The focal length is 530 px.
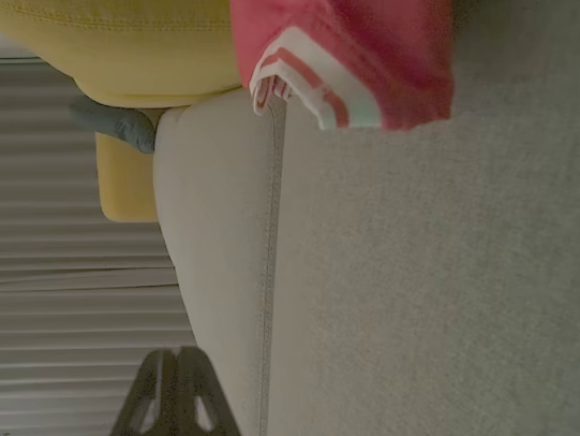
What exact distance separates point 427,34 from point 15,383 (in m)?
4.409

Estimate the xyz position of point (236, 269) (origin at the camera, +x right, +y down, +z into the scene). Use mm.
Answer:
(-70, 67, 713)

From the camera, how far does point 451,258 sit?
197 mm

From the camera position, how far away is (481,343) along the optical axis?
0.181 m

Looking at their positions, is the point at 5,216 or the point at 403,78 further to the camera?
the point at 5,216

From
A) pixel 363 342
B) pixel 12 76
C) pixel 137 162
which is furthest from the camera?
pixel 12 76

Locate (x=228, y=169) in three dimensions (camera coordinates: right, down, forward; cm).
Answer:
(-8.6, -6.7, 76.1)

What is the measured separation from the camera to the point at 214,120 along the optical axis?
3.043 ft

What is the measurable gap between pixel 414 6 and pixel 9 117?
153.11 inches

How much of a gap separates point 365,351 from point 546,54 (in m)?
0.135

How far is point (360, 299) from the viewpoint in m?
0.256

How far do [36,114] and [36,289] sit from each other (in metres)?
1.252

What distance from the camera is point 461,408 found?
18.7cm

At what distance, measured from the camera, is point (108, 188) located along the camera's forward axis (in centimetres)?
284.1

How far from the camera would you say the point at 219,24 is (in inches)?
21.41

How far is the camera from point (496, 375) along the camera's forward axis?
174 mm

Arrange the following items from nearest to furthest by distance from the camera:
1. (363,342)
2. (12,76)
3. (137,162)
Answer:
(363,342) < (137,162) < (12,76)

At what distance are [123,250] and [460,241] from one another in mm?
3877

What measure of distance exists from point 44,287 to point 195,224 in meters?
3.181

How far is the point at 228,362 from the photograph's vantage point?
0.739 meters

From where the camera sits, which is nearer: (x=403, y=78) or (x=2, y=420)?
(x=403, y=78)

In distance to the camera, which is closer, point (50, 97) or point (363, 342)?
point (363, 342)

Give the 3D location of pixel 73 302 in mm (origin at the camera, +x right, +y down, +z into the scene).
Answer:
(-1633, 611, 3789)
